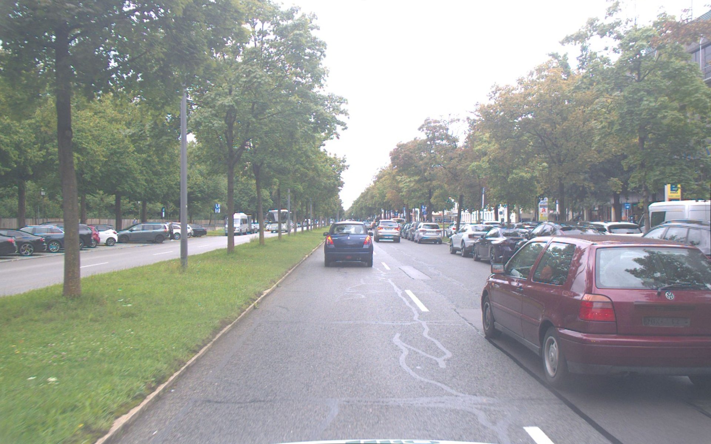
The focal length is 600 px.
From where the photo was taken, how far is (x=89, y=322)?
25.8 ft

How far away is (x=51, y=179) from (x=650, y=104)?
4408cm

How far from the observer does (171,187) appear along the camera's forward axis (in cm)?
5823

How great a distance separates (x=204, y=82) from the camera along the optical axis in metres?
10.4

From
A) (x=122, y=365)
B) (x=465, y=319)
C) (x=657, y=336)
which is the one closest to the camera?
(x=657, y=336)

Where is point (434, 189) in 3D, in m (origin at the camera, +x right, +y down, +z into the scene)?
(7.43, -2.77, 60.42)

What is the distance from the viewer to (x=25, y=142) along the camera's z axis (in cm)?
3268

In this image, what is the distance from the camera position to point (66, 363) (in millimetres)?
5579

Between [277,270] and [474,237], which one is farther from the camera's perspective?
[474,237]

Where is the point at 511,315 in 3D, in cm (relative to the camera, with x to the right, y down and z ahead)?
(178, 109, 707)

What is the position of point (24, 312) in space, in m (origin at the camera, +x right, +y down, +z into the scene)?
(-4.58, 1.22, 8.15)

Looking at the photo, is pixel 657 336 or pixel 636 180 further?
pixel 636 180

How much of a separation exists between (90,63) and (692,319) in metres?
7.50

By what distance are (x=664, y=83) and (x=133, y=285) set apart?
529 inches

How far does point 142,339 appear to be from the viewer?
21.3 ft

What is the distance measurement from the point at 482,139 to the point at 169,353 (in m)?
27.2

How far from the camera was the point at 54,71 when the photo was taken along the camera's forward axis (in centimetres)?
962

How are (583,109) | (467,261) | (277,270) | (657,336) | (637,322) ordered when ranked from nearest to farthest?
(657,336) → (637,322) → (277,270) → (583,109) → (467,261)

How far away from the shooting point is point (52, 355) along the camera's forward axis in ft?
19.1

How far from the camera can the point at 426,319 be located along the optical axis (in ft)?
30.8

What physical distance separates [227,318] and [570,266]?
15.7 ft

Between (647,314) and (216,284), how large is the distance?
912 centimetres

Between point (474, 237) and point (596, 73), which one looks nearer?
point (596, 73)
